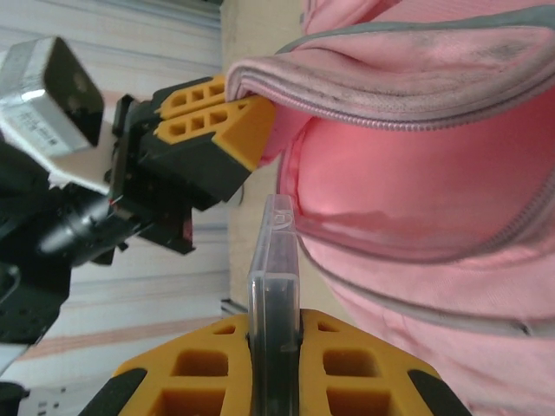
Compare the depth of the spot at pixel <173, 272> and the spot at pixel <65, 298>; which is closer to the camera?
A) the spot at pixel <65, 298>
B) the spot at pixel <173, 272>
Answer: A)
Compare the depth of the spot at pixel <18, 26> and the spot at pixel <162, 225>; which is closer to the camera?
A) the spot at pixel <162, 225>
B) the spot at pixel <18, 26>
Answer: A)
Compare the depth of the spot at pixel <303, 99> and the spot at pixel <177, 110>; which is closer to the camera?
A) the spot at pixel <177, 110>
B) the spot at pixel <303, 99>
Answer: B)
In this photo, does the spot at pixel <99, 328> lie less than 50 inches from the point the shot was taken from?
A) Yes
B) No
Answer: A)
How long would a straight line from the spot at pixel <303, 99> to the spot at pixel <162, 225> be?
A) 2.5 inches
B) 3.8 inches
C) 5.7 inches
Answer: B)
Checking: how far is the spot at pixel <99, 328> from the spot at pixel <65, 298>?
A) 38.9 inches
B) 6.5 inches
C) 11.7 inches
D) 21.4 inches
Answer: D)
